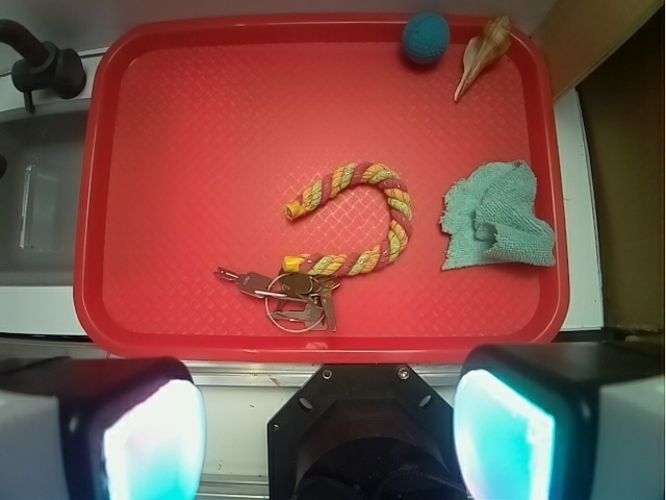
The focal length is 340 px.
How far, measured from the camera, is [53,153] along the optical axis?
320 millimetres

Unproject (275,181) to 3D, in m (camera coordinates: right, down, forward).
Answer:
(-0.036, -0.064, 0.299)

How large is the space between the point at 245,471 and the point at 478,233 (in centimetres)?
28.1

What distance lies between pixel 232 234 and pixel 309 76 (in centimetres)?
16.0

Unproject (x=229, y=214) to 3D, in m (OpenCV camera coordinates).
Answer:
(-0.075, -0.036, 0.298)

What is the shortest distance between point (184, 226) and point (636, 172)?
1.248 feet

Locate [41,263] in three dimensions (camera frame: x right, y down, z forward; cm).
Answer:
(-26.4, 0.8, 31.1)

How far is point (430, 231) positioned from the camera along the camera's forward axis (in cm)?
29.2

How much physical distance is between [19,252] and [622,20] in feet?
1.752

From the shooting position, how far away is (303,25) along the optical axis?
0.298m

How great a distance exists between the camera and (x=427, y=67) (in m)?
0.306

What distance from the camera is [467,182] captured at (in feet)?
0.944

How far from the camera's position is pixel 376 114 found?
303 mm

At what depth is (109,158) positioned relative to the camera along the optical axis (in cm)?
30.5

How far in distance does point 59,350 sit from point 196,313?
14.2 centimetres

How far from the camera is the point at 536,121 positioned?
0.290 meters

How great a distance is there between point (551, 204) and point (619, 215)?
64mm

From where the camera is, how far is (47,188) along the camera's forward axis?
0.317m
